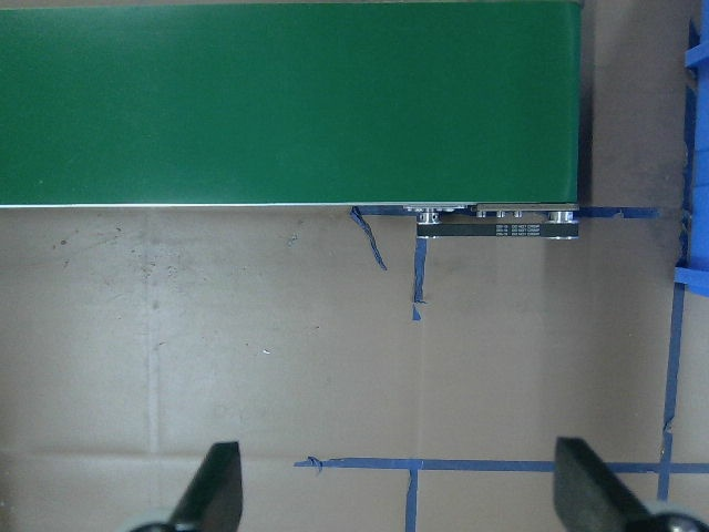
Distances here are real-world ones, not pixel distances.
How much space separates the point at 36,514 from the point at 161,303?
24.7cm

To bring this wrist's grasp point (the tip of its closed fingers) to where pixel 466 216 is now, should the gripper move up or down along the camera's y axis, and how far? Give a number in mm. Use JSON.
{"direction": "up", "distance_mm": 97}

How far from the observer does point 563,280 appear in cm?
47.1

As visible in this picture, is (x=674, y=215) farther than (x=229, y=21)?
Yes

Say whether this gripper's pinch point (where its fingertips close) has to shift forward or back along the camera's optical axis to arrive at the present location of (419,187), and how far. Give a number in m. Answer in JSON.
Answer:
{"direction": "forward", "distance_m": 0.237}

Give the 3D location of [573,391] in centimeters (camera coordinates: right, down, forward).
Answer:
(20.2, 11.7, 48.0)

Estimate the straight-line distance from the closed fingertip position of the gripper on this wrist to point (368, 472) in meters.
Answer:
0.358

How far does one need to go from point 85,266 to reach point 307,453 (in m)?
0.271

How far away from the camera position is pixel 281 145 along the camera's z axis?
396mm

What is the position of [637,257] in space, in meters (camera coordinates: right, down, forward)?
(0.256, -0.008, 0.469)

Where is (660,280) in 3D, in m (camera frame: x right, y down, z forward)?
(0.278, 0.014, 0.470)

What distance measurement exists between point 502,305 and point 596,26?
0.853 ft

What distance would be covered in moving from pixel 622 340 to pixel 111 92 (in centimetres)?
48.5

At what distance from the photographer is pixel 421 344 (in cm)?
47.9

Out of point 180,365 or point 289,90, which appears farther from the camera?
point 180,365

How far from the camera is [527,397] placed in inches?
18.95

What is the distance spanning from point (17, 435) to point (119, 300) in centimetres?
16.8

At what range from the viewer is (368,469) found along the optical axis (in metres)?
0.490

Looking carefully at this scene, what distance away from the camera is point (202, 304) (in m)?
0.479

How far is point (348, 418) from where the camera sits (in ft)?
1.594

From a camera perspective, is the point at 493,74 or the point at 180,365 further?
the point at 180,365

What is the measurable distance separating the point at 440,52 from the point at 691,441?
1.389 ft

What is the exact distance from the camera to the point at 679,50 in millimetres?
452

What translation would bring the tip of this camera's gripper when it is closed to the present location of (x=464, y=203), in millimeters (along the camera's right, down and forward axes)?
(71, -106, 235)

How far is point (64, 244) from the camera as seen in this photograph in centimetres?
47.6
